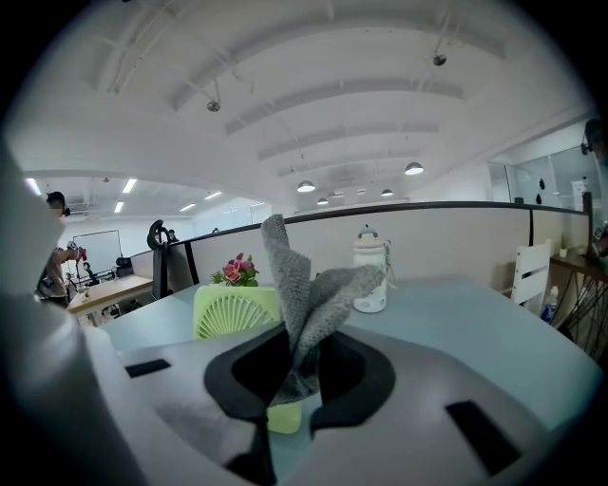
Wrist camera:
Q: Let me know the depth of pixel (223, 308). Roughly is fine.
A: 13 centimetres
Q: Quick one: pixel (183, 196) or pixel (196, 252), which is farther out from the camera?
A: pixel (183, 196)
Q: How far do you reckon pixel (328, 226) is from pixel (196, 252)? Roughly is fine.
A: 73 centimetres
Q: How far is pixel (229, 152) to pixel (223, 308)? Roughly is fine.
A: 406 centimetres
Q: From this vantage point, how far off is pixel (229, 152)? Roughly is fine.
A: 291 centimetres
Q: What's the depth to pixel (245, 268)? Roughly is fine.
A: 39 centimetres
